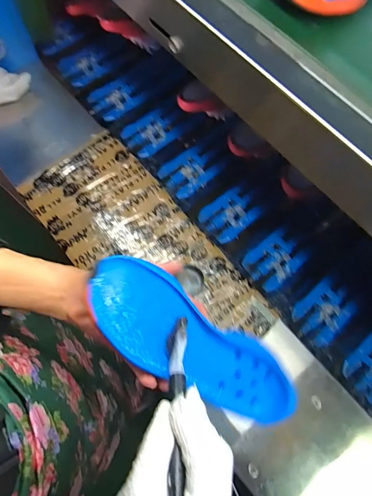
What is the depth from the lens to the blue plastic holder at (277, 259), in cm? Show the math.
Opposite edges: (251, 281), (302, 233)
Actual size parallel to the image plane ≈ 15.3 cm
Size in the image = sqrt((302 - 251)^2 + (281 - 233)^2) = 70 px
Focal length ≈ 330 px
Depth = focal length * actual size / size in the image = 330 * 15.3 / 70 = 72.1 cm
